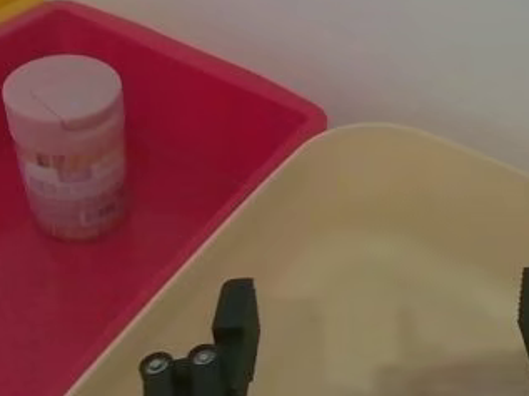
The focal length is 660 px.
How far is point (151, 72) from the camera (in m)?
0.356
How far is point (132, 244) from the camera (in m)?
0.332
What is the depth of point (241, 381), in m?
0.150
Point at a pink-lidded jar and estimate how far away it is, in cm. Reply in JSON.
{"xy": [60, 97], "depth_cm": 28.5}
